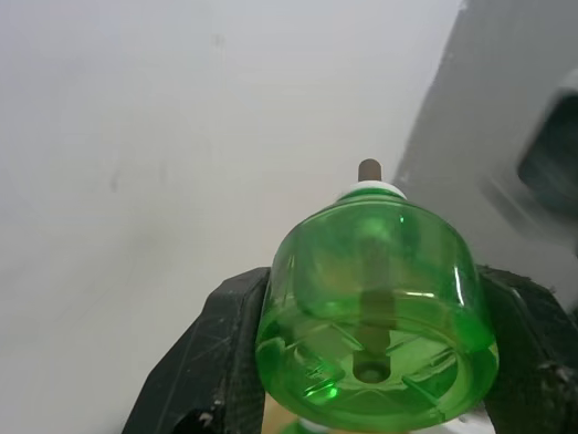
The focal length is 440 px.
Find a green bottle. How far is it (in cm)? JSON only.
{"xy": [375, 339], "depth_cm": 7.4}
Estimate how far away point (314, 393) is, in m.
0.081
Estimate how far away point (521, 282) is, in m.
0.078
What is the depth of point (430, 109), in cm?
60.5
